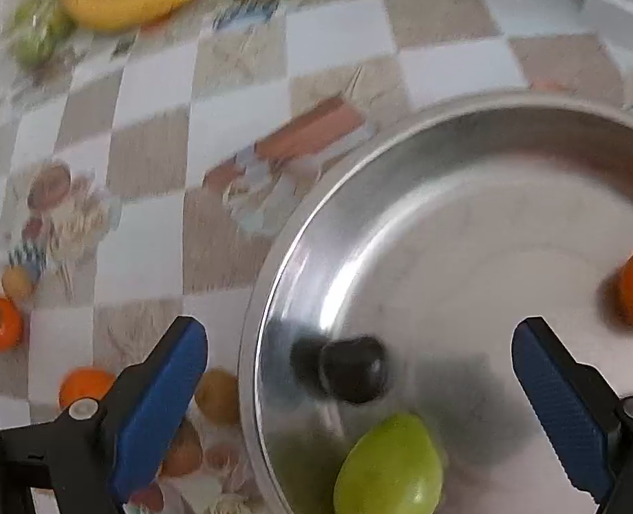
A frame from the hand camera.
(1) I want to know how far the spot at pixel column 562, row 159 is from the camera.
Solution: About 6.6 in.
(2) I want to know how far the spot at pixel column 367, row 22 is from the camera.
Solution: About 9.2 in.
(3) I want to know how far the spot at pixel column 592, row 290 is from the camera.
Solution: About 6.3 in.
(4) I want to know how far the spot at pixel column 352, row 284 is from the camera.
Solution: About 7.3 in.
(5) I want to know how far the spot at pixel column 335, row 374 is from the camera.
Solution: About 6.4 in.
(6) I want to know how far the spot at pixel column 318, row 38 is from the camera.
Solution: About 9.4 in.
